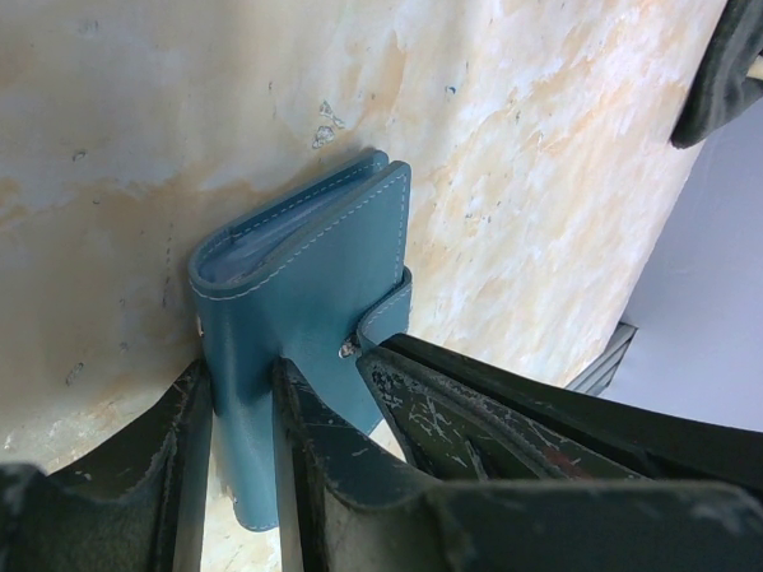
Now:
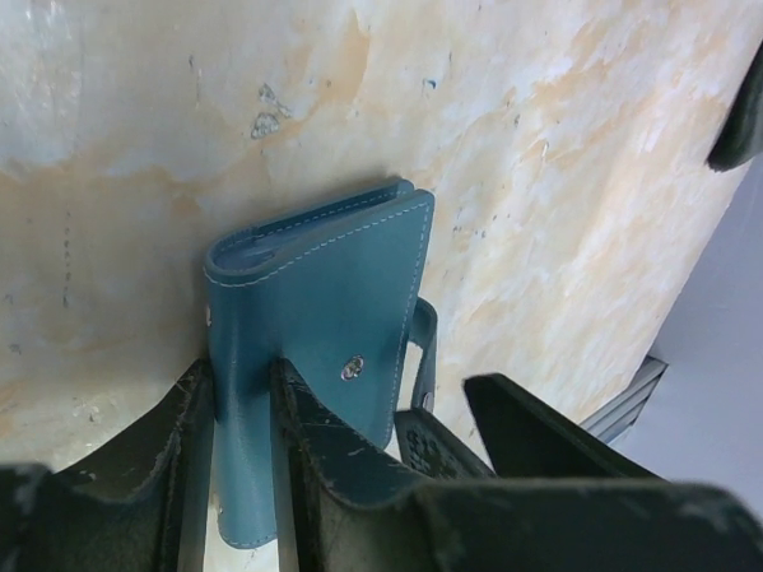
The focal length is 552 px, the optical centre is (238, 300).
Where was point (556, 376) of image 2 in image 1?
[544, 345]
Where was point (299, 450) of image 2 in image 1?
on the gripper
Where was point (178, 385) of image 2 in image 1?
on the gripper
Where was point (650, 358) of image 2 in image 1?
[621, 323]
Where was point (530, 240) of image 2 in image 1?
[526, 221]
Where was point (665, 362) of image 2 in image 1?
[635, 326]
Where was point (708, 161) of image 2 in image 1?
[671, 139]
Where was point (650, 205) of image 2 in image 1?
[623, 183]
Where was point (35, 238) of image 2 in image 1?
[145, 248]
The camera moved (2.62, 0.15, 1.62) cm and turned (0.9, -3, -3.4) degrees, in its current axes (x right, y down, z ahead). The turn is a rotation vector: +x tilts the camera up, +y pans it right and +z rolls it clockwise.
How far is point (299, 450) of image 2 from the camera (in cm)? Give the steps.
Same point in image 1: it moves with the camera, so can't triangulate
Depth by eye: about 9.7 cm
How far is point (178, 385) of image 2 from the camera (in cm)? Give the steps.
Same point in image 1: it moves with the camera, so can't triangulate
Depth by eye: about 12.4 cm
